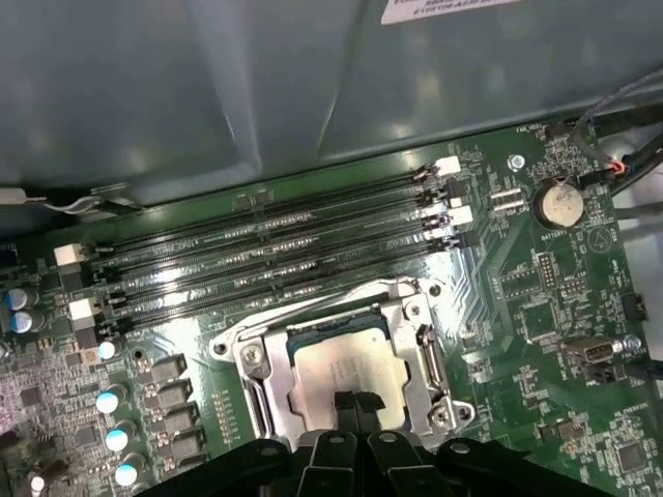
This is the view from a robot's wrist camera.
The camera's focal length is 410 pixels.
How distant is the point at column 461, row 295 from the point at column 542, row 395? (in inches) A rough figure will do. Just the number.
2
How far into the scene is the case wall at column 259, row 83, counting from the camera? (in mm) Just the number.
88
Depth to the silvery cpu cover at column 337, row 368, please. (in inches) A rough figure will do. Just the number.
7
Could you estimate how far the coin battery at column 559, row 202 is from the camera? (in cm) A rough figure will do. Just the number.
18
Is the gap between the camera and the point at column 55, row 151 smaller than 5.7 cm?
No.
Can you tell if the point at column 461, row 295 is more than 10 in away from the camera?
No.
